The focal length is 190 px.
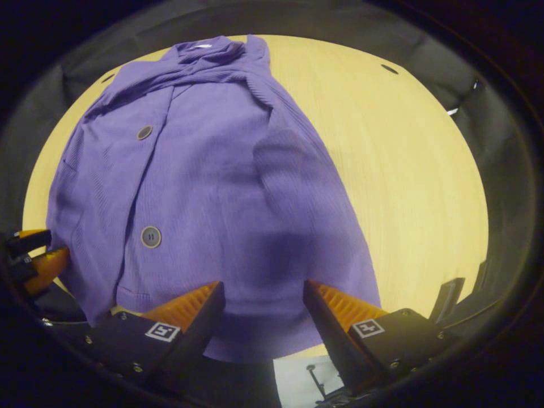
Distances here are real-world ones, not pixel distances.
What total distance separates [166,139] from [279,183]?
132mm

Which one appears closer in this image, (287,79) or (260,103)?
(260,103)

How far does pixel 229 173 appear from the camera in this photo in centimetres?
14.8

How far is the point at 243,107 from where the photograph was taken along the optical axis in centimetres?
16.8

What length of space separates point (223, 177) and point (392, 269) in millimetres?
183

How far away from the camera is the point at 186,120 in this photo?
0.543 feet

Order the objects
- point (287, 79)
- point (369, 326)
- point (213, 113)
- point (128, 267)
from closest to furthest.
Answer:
point (369, 326) < point (128, 267) < point (213, 113) < point (287, 79)

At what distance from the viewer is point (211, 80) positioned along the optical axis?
18.7 cm

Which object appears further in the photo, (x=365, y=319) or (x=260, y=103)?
(x=260, y=103)

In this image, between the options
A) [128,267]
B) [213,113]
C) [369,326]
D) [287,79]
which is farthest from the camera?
[287,79]

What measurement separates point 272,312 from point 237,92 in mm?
264

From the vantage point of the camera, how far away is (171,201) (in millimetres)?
139

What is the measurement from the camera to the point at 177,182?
0.143m

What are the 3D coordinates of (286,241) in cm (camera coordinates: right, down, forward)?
(1.1, 3.2, 13.4)

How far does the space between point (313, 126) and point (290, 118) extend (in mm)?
28

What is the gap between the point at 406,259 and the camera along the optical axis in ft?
0.452

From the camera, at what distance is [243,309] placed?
4.83 inches

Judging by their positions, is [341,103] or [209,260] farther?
[341,103]

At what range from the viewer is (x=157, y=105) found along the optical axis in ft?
0.569

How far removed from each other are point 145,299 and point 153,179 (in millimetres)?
129

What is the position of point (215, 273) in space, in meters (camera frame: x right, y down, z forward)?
(-0.044, 0.062, 0.128)

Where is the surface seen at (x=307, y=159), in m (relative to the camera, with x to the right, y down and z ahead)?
(0.031, -0.043, 0.149)

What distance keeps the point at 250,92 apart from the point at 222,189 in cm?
14.0
